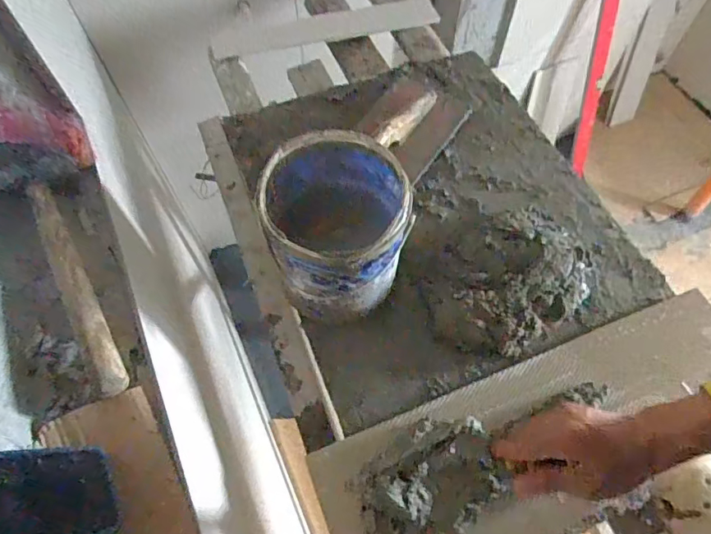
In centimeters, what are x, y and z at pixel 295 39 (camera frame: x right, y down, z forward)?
(-13.7, -51.7, 111.1)

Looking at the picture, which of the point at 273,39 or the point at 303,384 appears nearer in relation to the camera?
the point at 303,384

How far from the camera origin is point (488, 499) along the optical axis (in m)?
0.536

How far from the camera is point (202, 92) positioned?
1.247 metres

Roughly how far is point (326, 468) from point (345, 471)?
2.2 centimetres

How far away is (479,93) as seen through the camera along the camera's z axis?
88.0 cm

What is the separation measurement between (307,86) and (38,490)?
782mm

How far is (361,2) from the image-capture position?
1.038 metres

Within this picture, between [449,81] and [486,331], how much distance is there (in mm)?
491

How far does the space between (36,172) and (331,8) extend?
0.721 m

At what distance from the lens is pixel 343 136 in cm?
58.2

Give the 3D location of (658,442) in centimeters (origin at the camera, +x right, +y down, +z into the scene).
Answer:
(24.7, 14.3, 39.9)

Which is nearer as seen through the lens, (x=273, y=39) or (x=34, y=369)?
(x=34, y=369)

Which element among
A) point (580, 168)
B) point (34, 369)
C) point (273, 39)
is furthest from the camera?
point (580, 168)

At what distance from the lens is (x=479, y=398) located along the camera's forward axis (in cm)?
61.2

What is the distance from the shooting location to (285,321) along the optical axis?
0.738 meters

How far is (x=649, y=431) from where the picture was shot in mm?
402

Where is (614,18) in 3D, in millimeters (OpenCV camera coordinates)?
(794, -761, 1501)

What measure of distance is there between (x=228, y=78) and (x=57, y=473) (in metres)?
0.742

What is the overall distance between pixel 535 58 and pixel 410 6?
28.74 inches

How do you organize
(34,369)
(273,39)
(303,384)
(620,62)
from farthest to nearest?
(620,62)
(273,39)
(303,384)
(34,369)

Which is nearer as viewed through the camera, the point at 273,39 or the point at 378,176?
the point at 378,176

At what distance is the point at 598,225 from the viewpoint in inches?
29.80
